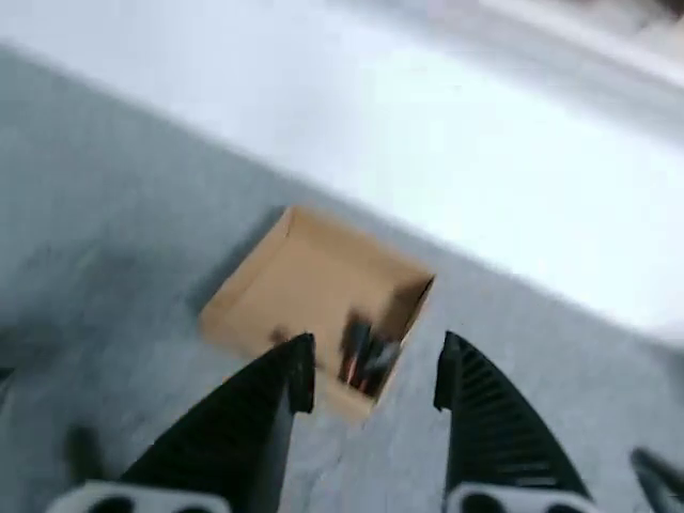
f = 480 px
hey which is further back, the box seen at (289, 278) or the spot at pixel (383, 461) box seen at (289, 278)
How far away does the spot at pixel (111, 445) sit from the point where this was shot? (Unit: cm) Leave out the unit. 35.0
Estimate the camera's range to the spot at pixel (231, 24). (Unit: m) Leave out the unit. 0.456
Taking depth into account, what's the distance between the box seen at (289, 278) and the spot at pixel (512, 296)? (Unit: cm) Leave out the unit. 23.8
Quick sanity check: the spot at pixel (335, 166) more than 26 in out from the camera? No
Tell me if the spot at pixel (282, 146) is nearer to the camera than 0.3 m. No
